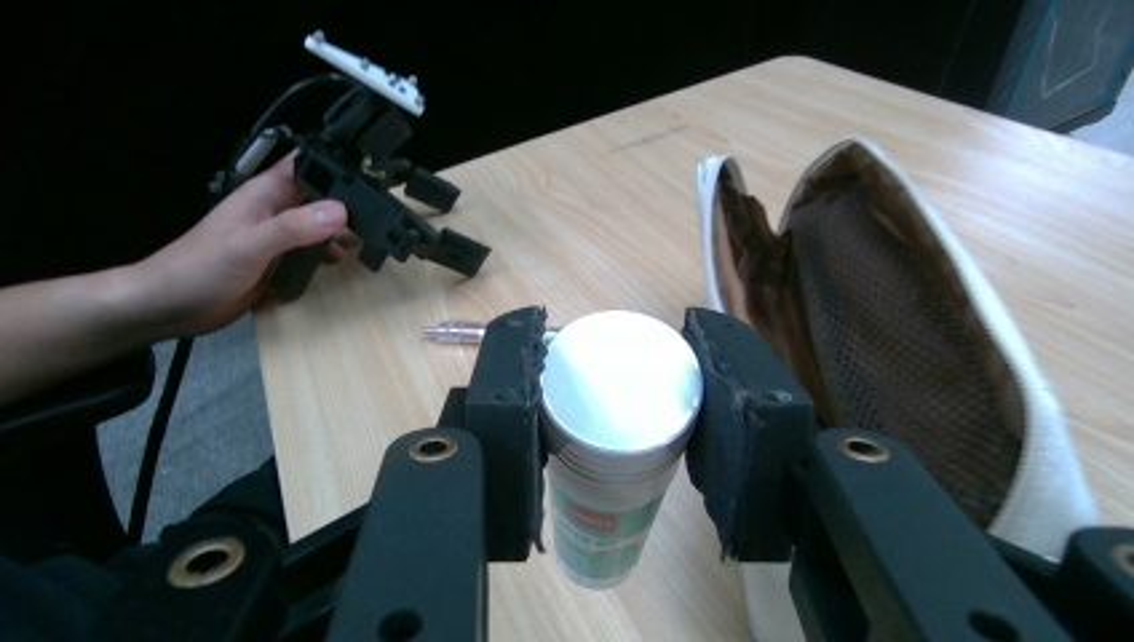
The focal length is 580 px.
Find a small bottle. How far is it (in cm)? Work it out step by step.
Pixel: (619, 442)
Edges: (549, 449), (683, 449)
Size in pixels = 683 − 549 = 134 px
Physical size ≈ 2.0 cm
Distance from the camera = focal length × physical size / size in pixels = 580 × 2.0 / 134 = 8.7 cm
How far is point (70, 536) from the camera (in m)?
0.428
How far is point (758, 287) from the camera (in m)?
0.342
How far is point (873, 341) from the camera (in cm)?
22.6
